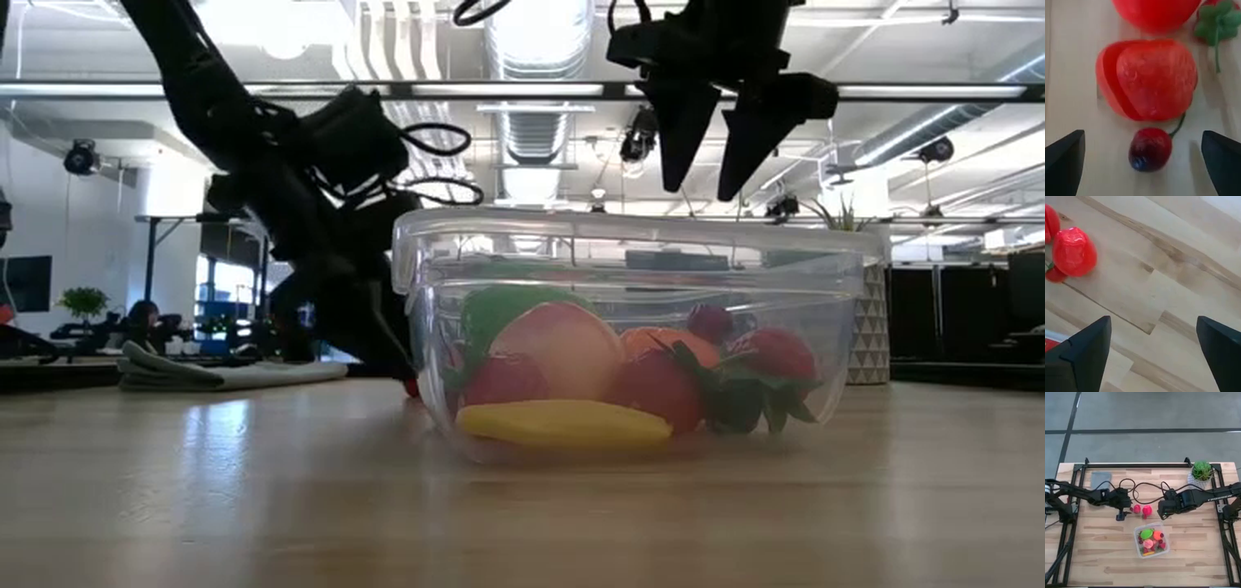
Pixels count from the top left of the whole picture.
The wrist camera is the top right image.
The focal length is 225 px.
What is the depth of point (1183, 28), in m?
0.15
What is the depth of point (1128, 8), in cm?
12.2
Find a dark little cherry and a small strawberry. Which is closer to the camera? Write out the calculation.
Dark little cherry: pixel (1150, 149), depth: about 10.5 cm
Small strawberry: pixel (1218, 19), depth: about 13.2 cm
Comparison: 10.5 < 13.2
Answer: dark little cherry
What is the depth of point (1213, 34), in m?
0.14
